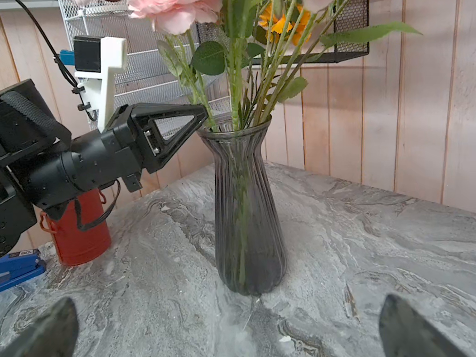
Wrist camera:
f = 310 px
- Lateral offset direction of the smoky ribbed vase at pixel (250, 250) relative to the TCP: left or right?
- I'd say right.
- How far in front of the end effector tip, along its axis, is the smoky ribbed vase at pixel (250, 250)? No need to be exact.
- Close to 23 centimetres.
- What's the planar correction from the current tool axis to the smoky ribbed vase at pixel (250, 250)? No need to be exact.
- The gripper should go 2 centimetres right and 21 centimetres down.
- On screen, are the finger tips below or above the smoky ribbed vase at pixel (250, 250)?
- The finger tips appear below the smoky ribbed vase at pixel (250, 250) in the camera image.
